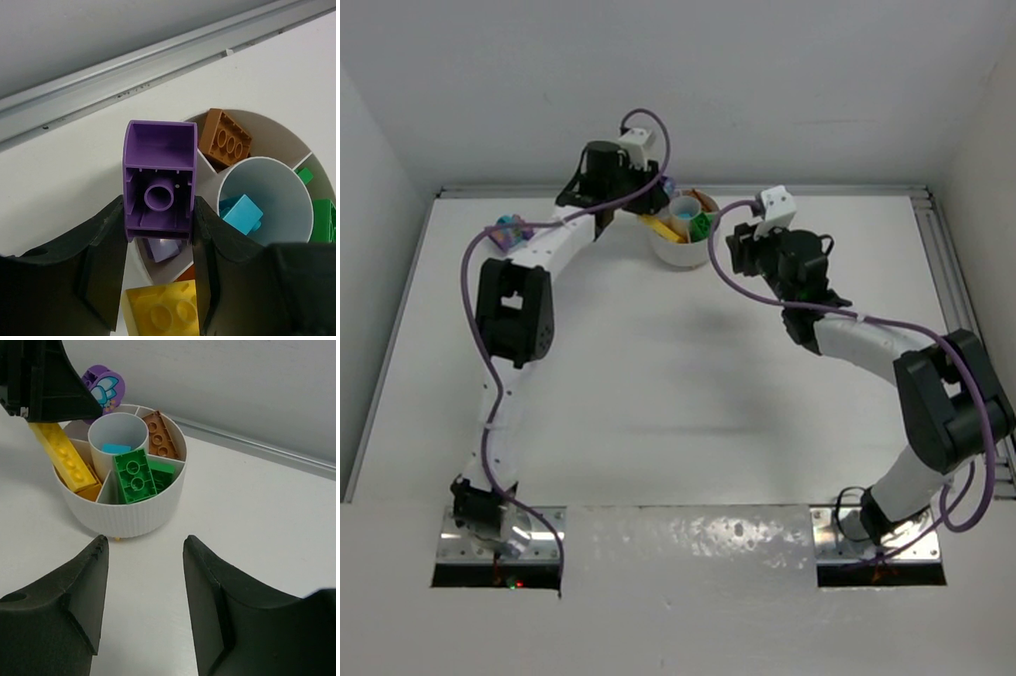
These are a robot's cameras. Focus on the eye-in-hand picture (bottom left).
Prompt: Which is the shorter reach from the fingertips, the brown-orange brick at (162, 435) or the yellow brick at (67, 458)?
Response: My pick is the yellow brick.

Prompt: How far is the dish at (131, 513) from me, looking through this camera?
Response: Approximately 296mm.

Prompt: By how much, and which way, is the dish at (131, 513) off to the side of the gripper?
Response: Approximately 15mm to the left.

